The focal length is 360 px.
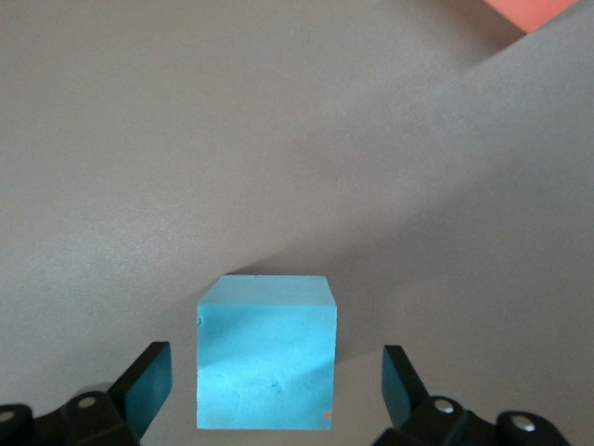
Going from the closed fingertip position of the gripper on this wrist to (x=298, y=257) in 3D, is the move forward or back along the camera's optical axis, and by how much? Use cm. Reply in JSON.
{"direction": "forward", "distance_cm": 4.8}

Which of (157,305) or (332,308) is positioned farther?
(157,305)

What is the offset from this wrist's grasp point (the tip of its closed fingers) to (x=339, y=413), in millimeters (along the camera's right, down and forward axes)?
(35, 54, 59)

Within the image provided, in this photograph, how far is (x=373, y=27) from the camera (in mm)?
201

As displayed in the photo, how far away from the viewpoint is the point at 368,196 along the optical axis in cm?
21.0

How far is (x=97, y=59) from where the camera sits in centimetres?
19.9

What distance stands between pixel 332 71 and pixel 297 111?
0.099 feet

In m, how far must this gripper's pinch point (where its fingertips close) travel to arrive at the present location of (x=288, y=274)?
0.060

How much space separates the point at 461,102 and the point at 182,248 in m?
0.183

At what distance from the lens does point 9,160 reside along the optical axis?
0.666 ft

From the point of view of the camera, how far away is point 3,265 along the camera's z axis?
0.209 meters

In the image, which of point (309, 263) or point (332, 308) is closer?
point (332, 308)

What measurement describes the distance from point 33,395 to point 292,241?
0.183m

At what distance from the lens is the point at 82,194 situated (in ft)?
0.675

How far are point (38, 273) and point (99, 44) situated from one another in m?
0.136

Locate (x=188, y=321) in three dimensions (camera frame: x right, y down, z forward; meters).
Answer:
(-0.066, 0.056, 0.215)

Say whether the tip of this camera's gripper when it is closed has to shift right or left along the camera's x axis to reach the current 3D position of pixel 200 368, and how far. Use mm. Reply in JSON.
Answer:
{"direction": "left", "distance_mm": 33}

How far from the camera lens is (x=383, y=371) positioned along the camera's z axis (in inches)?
5.78

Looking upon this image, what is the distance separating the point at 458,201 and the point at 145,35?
7.93 inches

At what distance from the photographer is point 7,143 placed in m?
0.202

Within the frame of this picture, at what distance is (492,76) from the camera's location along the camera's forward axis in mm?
205

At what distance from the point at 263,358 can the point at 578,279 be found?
0.648 ft

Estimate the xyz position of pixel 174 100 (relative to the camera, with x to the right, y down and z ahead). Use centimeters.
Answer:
(-7.1, -7.1, 20.2)

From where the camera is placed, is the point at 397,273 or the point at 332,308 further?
the point at 397,273

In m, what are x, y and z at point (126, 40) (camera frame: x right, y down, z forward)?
(-0.096, -0.104, 0.198)
